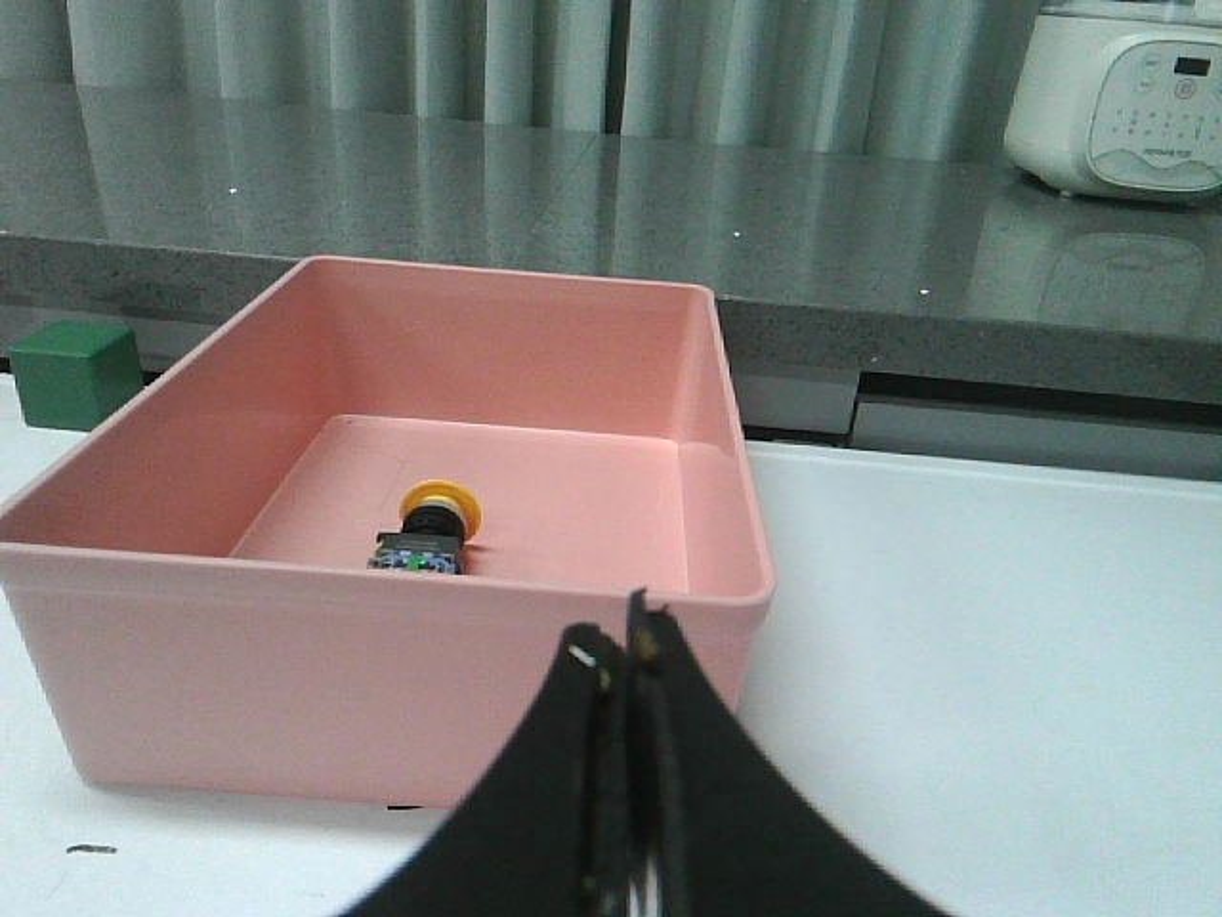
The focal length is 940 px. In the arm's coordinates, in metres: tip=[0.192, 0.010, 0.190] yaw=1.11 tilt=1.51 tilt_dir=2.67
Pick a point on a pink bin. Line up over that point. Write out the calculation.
Pink bin: at (170, 661)
Spot straight below the gripper: below the picture
Gap right in the picture ≈ -0.133 m
Gap up in the picture ≈ 0.144 m
Picture right, in the arm's axes = (cos(yaw), sin(yaw)) = (cos(1.11), sin(1.11)) = (0.445, 0.896)
Picture up, in the arm's axes = (-sin(yaw), cos(yaw)) = (-0.896, 0.445)
Move = gap right × picture right + gap up × picture up = -0.133 × (0.445, 0.896) + 0.144 × (-0.896, 0.445) = (-0.188, -0.055) m
Goal = tip + move = (0.192, 0.010) + (-0.188, -0.055) = (0.004, -0.045) m
Distance to move = √((-0.188)² + (-0.055)²) = 0.196 m
Lined up before moving (within 0.02 m)? 0.196 ≥ 0.02, so no
